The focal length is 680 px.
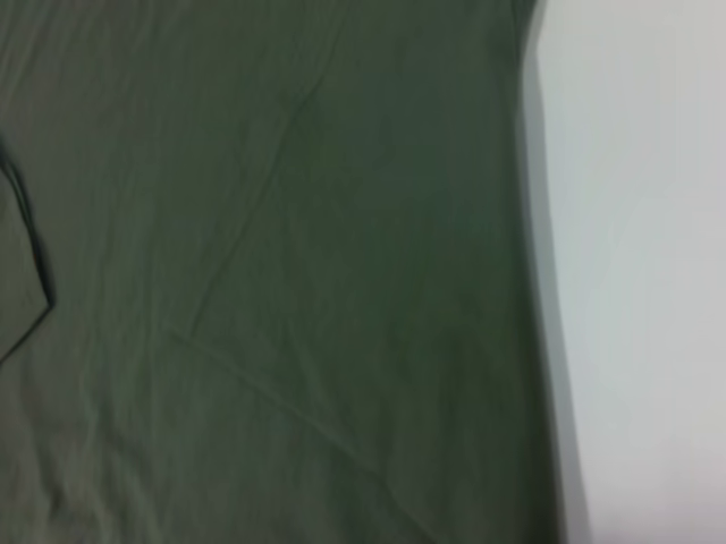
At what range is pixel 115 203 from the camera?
0.381m

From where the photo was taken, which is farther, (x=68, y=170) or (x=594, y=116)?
(x=68, y=170)

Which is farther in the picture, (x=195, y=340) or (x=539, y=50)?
(x=195, y=340)

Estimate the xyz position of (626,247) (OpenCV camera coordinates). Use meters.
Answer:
(0.078, -0.008, 0.209)

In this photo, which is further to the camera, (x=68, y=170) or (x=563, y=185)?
(x=68, y=170)

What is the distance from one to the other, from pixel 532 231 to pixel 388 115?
0.267ft

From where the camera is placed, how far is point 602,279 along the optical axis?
0.692ft

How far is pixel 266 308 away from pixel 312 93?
0.097 m

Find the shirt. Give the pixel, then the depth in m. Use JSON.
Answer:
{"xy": [285, 285], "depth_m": 0.286}

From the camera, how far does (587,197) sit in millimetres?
220

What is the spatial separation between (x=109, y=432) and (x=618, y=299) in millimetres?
248

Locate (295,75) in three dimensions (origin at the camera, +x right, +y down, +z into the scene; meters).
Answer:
(-0.034, -0.091, 0.314)

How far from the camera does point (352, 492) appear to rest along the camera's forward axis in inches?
9.54

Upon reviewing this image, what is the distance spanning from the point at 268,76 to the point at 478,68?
0.115 m

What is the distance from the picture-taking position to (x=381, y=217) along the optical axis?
26.4 centimetres

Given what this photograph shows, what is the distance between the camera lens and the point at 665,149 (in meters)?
0.209

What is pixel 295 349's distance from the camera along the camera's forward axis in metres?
0.274

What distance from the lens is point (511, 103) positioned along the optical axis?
24.2 cm
